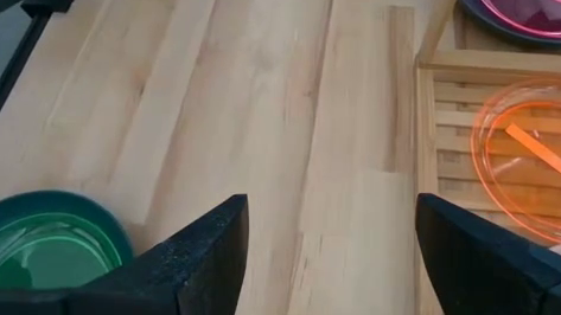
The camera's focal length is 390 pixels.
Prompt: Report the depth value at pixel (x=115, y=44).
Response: 44.4 centimetres

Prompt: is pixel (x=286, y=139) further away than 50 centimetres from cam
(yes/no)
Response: no

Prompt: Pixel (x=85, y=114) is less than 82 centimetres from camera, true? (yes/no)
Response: yes

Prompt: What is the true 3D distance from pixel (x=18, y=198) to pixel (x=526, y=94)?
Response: 48.0 centimetres

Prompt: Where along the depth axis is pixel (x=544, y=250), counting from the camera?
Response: 7.1 centimetres

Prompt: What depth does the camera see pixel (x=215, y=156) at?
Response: 37.7 centimetres

